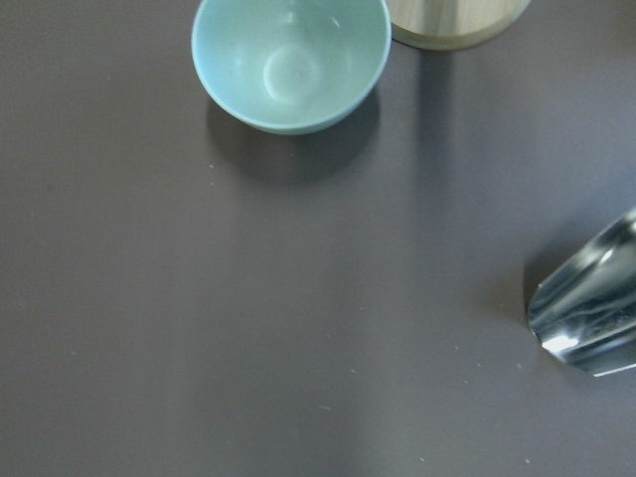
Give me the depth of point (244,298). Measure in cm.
~33.9 cm.

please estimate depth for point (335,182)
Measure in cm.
~34.8 cm.

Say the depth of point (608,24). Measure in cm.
~35.0 cm.

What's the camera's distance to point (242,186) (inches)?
~13.9 in.

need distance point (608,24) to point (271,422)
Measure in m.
~0.390 m.

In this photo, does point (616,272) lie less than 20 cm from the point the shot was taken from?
No.

